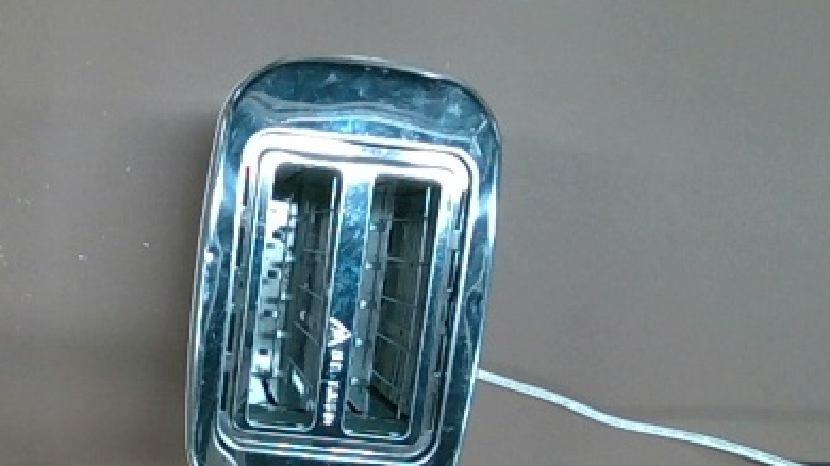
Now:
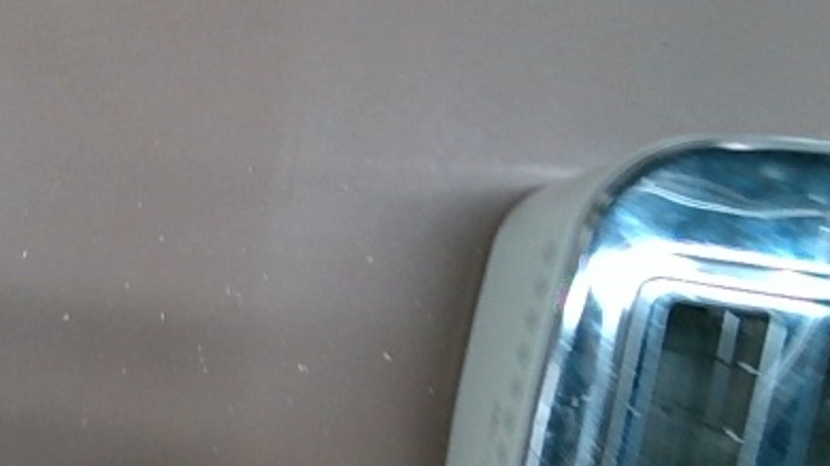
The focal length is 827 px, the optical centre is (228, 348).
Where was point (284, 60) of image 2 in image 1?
[49, 15]
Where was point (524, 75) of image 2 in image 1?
[232, 24]
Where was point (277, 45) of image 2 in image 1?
[43, 3]
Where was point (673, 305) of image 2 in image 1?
[281, 168]
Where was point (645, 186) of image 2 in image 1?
[256, 90]
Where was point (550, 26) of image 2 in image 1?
out of view
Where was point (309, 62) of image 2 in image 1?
[69, 16]
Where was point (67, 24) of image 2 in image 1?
out of view
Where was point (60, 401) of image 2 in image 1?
out of view
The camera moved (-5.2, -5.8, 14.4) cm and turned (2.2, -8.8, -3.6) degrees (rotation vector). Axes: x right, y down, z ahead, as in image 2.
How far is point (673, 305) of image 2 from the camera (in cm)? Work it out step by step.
Match in image 1: (281, 168)
Lens distortion: small
Corrected for the turn = (281, 168) rotated by (-2.2, 8.8, 3.6) degrees = (420, 205)
Parallax in x = 420 - 673 = -253 px
Pixels from centre = 420 - 228 = 192 px
Depth = (focal length * move right - pixels from centre * move ahead) / parallax = (827 * (-5.2) - 192 * 14.4) / (-253) = (-4300.4 - 2764.8) / (-253) = -7065.2 / (-253) = 27.9 cm
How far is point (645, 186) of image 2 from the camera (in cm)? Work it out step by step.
Match in image 1: (256, 90)
Lens distortion: small
Corrected for the turn = (256, 90) rotated by (-2.2, 8.8, 3.6) degrees = (399, 126)
Parallax in x = 399 - 645 = -246 px
Pixels from centre = 399 - 228 = 171 px
Depth = (focal length * move right - pixels from centre * move ahead) / parallax = (827 * (-5.2) - 171 * 14.4) / (-246) = (-4300.4 - 2462.4) / (-246) = -6762.8 / (-246) = 27.5 cm
